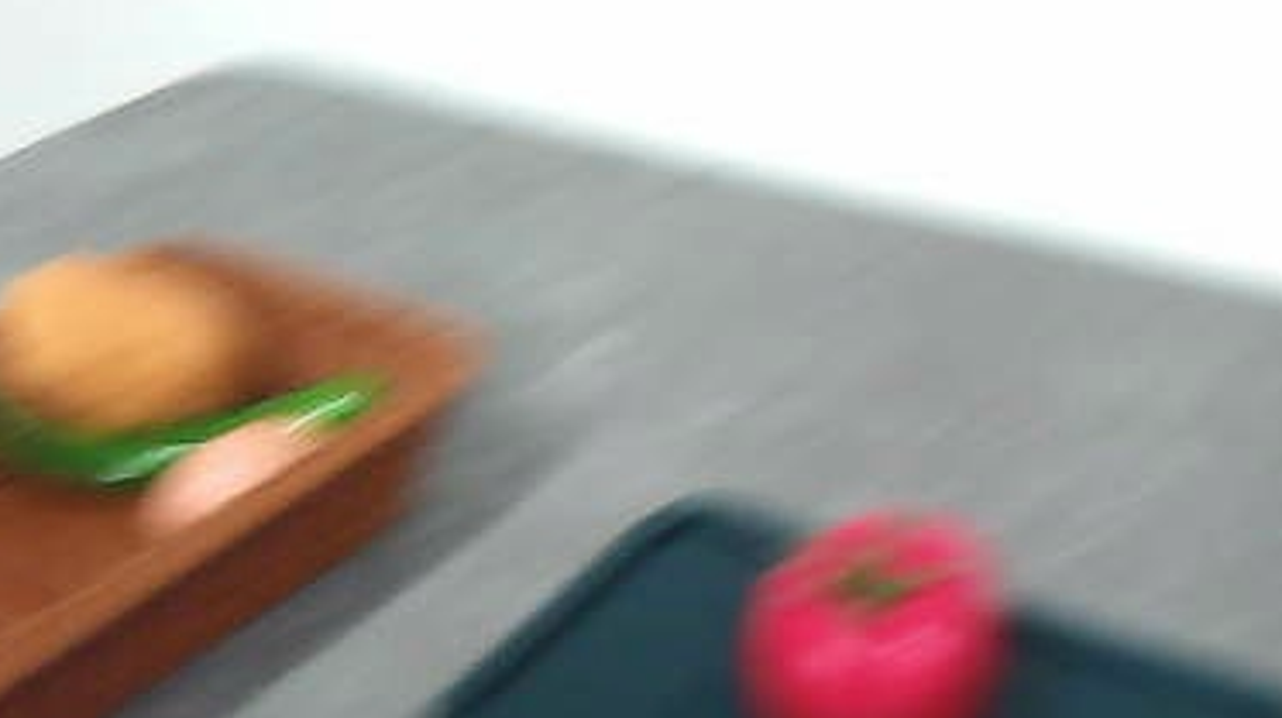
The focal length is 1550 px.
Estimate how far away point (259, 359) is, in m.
0.63
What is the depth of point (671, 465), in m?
0.64
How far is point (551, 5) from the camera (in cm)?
85.6
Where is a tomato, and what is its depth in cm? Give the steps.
Position in the image: (874, 644)
Edge pixels: (740, 644), (1005, 644)
Size in the image = 1005 - 740 = 265 px
Actual size: about 8.3 cm
Depth = focal length * actual size / size in the image = 1550 * 8.3 / 265 = 48.5 cm
